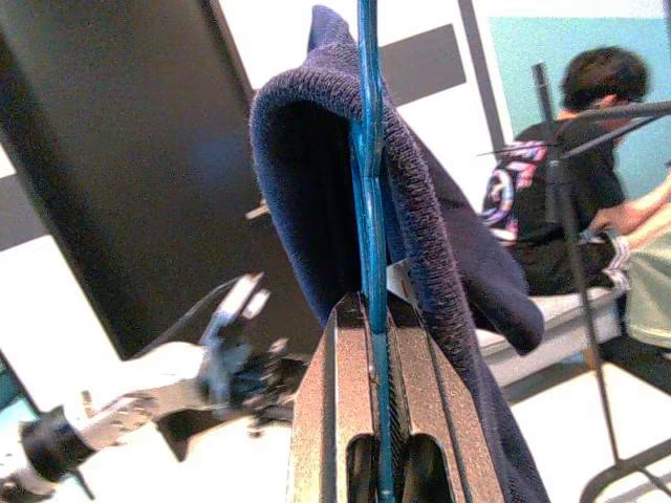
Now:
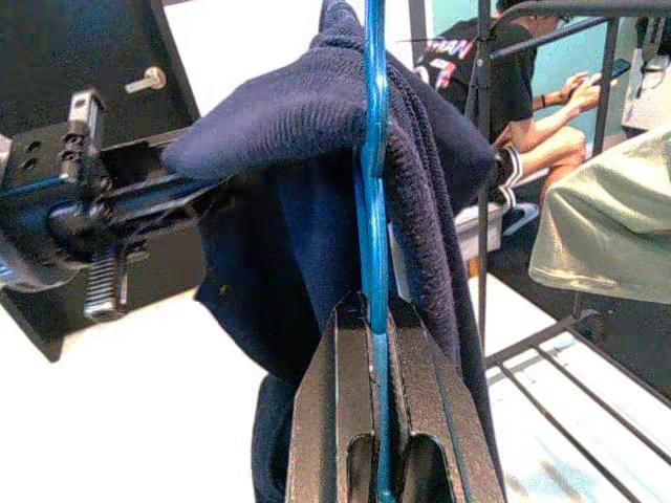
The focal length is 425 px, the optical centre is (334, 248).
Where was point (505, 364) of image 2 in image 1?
[651, 469]
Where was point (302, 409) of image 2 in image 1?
on the gripper
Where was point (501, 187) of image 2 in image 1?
[606, 269]
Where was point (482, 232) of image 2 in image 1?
[586, 317]
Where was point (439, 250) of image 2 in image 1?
moved
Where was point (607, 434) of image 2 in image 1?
out of view
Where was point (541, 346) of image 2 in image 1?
out of view
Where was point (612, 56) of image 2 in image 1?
out of view
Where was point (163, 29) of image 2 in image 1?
hidden
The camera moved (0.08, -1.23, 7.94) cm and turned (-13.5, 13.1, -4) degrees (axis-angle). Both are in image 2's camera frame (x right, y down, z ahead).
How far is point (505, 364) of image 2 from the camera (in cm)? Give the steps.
In image 1: (651, 469)
Lens distortion: small
Corrected for the turn = (651, 469) rotated by (13.5, -13.1, 4) degrees = (492, 350)
Parallax in y = 350 - 364 = -14 px
Pixels from centre = 350 - 248 = 102 px
Depth = (focal length × move down - pixels from centre × move ahead) / parallax = (425 × (-1.23) - 102 × 7.94) / (-14) = (-522.75 - 809.88) / (-14) = -1332.63 / (-14) = 95.2 cm
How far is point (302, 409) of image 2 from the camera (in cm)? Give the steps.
In image 1: it moves with the camera, so can't triangulate
Depth ≈ 7.0 cm
